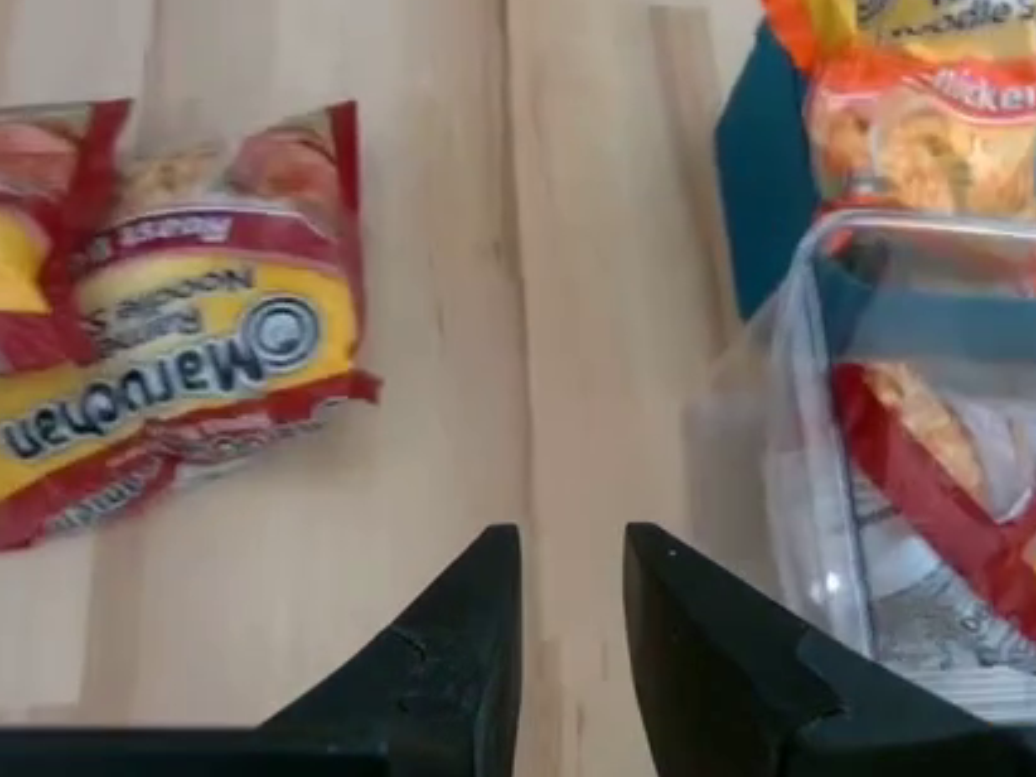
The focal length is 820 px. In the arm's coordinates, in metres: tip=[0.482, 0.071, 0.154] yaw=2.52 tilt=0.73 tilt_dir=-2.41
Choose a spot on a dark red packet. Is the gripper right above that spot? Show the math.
Dark red packet: pixel (989, 523)
Going straight down, the gripper lands at: (439, 643)
Gap right in the picture ≈ 0.119 m
Gap up in the picture ≈ 0.023 m
Picture right, in the arm's axes = (cos(yaw), sin(yaw)) = (cos(2.52), sin(2.52)) = (-0.813, 0.582)
Picture up, in the arm's axes = (-sin(yaw), cos(yaw)) = (-0.582, -0.813)
Move = gap right × picture right + gap up × picture up = 0.119 × (-0.813, 0.582) + 0.023 × (-0.582, -0.813) = (-0.110, 0.051) m
New position = tip + move = (0.482, 0.071) + (-0.110, 0.051) = (0.372, 0.122) m
Length of the move = √((-0.110)² + 0.051²) = 0.121 m
Lined up (within 0.02 m)? 0.121 ≥ 0.02, so no
